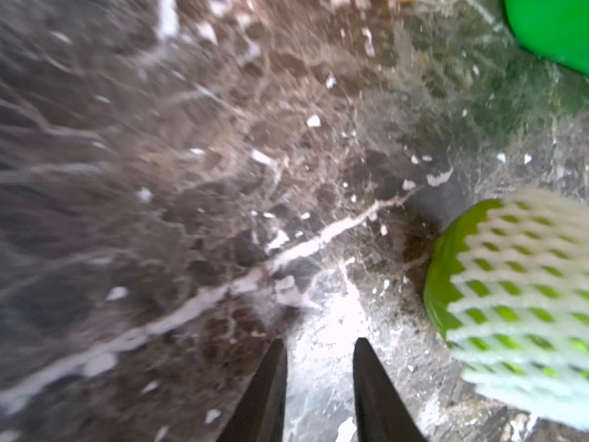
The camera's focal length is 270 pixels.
Which way is the custard apple near (x=443, y=273) from the fingertips, left or right, and how far?
Probably 5 cm right.

How much approach distance remains between the fingertips and the custard apple near (x=443, y=273)?
Estimated 3 cm.

